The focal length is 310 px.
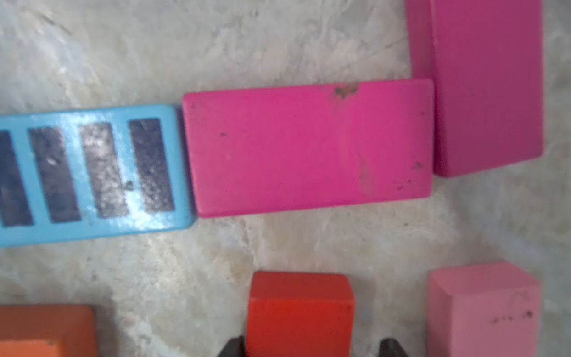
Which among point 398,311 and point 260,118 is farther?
point 398,311

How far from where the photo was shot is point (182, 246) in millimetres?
97

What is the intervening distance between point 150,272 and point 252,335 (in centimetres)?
3.7

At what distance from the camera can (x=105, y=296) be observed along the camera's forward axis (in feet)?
0.329

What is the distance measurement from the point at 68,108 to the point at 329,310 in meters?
0.087

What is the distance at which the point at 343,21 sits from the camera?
8.3 cm

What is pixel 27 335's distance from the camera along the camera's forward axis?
3.51 inches

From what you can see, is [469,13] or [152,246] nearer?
[469,13]

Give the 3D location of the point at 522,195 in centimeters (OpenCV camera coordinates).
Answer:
(7.8, 0.5, 9.4)

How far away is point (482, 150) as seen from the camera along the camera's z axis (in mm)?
76

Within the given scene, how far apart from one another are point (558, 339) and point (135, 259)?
5.91 inches

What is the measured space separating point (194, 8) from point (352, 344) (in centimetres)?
10.7

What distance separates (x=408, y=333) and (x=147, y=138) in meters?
0.099

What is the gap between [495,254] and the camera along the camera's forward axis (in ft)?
0.320

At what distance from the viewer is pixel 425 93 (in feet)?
0.241

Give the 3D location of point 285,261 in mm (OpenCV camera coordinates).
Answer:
(0, 24, 97)

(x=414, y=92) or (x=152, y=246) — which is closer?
(x=414, y=92)

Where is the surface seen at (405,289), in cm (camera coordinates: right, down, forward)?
(4.1, 3.5, 10.0)

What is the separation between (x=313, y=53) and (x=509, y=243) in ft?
0.285

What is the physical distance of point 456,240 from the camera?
97 millimetres

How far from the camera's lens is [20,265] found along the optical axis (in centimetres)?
9.9
